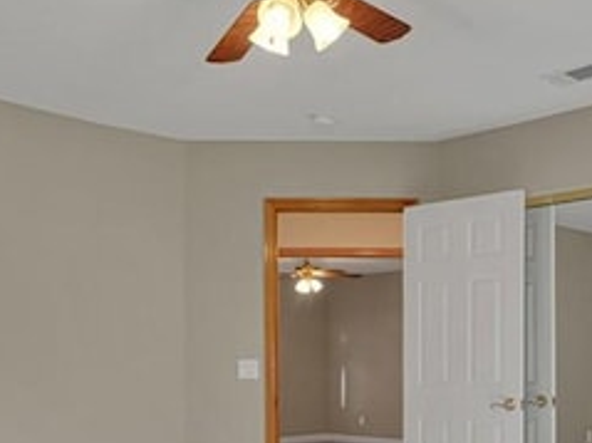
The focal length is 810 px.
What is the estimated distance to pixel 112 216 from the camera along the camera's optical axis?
16.3ft

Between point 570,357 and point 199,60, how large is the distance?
2556mm

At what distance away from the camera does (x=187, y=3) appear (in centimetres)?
328

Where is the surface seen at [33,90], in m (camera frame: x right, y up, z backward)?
(-1.33, 0.65, -4.43)

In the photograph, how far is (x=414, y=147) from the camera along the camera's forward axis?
5227 millimetres

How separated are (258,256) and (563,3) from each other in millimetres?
2601

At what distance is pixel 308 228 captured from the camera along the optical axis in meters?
7.57

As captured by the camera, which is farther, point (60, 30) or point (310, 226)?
point (310, 226)

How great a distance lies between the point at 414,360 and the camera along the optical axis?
491 centimetres

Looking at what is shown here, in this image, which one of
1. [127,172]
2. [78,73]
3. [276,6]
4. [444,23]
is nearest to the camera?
[276,6]

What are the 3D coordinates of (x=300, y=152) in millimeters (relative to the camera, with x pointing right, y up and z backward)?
(46, 422, -5227)

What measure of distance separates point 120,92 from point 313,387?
25.0 ft

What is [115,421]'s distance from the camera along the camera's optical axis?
15.7 ft

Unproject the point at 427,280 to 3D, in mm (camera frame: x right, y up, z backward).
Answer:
(808, -367, -4896)

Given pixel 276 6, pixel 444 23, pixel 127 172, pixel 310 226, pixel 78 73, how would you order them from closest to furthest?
pixel 276 6
pixel 444 23
pixel 78 73
pixel 127 172
pixel 310 226

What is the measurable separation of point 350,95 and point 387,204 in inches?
40.7

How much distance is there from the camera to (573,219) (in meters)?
4.53

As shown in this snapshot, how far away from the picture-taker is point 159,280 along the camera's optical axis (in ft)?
16.7

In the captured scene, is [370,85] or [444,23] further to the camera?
[370,85]

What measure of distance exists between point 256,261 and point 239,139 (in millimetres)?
764

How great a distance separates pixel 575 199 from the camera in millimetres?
4487

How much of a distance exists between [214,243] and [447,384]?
1.70m

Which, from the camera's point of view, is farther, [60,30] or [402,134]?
[402,134]
